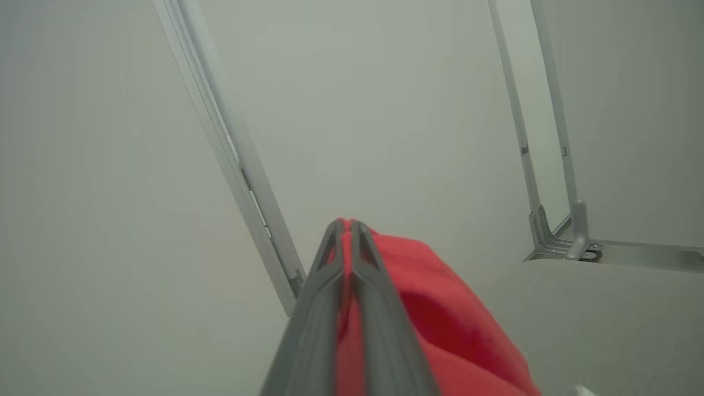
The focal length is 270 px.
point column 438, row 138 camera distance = 0.810 metres.
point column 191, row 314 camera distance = 0.470 metres.
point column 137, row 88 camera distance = 0.427 metres.
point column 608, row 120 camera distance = 0.848 metres.
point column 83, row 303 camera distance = 0.390 metres.
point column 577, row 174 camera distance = 0.986 metres.
